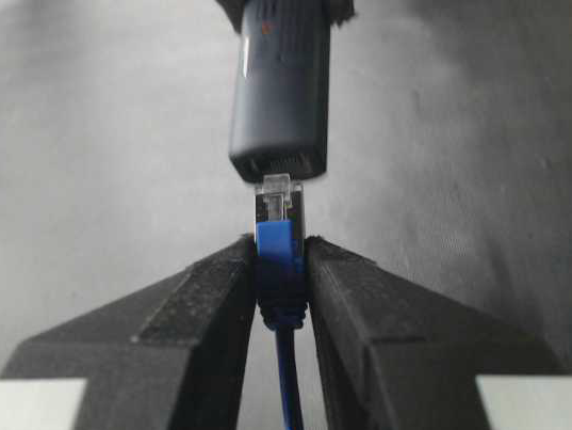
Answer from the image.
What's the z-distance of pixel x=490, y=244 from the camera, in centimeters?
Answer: Its depth is about 26.9 cm.
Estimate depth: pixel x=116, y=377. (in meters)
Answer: Close to 0.072 m.
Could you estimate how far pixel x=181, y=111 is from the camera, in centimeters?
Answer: That's 37.3 cm.
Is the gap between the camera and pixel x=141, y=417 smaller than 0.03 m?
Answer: No
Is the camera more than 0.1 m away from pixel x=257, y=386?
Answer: Yes
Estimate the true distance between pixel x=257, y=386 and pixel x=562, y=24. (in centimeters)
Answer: About 23.4 cm.
